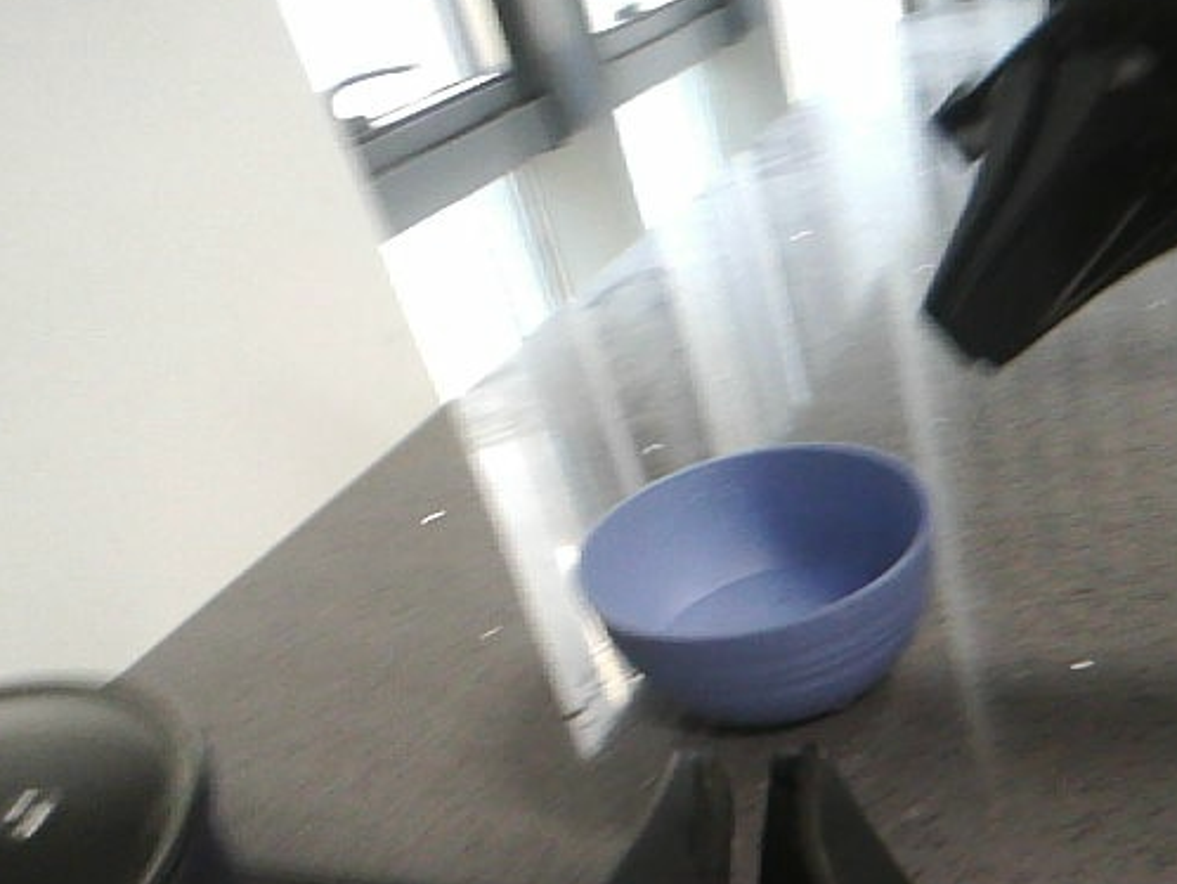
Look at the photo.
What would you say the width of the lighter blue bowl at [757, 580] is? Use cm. The width of the lighter blue bowl at [757, 580] is 12.4 centimetres.
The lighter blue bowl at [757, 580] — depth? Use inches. Along the camera's viewing axis, the lighter blue bowl at [757, 580] is 20.2 inches out.
